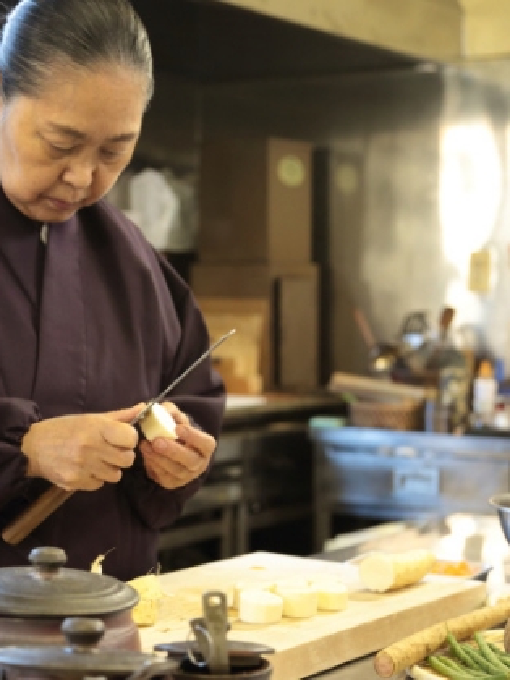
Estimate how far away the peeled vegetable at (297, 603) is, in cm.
163.8
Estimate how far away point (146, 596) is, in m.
1.600
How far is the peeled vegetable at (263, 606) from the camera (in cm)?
160.7
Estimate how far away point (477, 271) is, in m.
4.500
